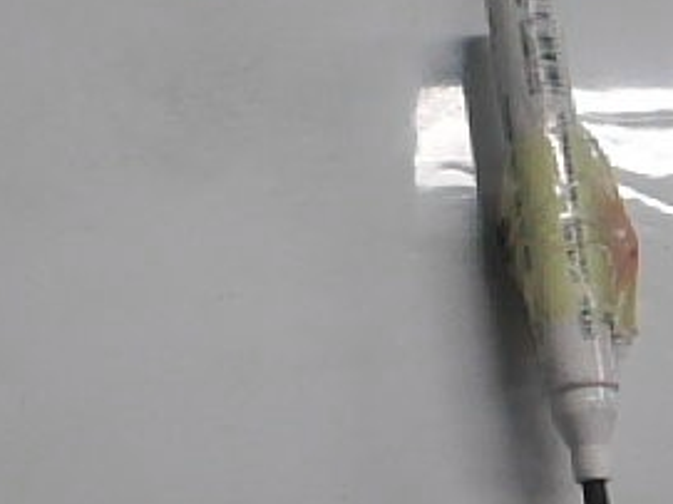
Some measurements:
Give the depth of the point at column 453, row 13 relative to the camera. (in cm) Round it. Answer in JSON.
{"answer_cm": 30}

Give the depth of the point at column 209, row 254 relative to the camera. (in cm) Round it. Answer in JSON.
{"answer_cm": 28}

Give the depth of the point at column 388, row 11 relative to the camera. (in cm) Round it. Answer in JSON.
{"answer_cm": 30}

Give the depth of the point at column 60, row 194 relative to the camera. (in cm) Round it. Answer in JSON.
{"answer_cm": 28}

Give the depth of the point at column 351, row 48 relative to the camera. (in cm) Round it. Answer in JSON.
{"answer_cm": 30}

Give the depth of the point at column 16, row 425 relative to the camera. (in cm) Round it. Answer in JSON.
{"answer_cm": 26}

